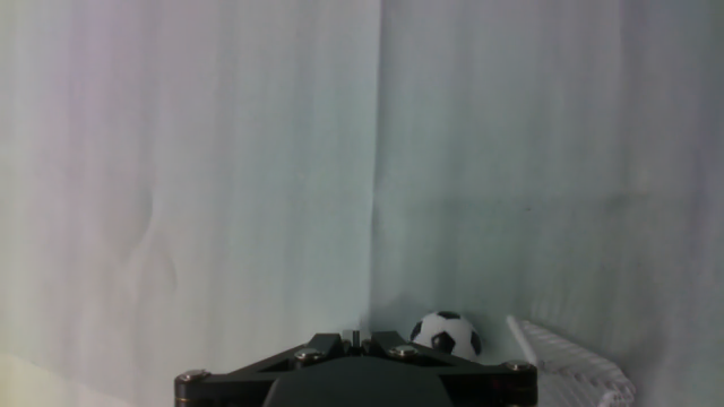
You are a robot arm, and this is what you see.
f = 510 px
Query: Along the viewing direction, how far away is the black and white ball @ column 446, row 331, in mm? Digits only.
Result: 239
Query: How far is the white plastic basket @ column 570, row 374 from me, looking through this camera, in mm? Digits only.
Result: 246
